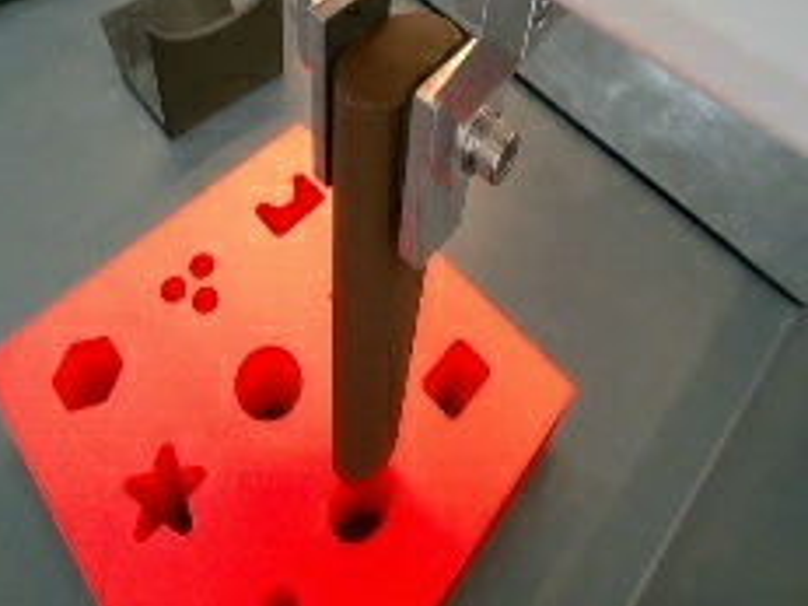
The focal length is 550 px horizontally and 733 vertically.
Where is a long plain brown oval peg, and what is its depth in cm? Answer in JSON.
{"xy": [376, 78], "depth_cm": 12.0}
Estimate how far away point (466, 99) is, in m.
0.105
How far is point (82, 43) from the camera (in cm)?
50.4
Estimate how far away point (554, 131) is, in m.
0.476
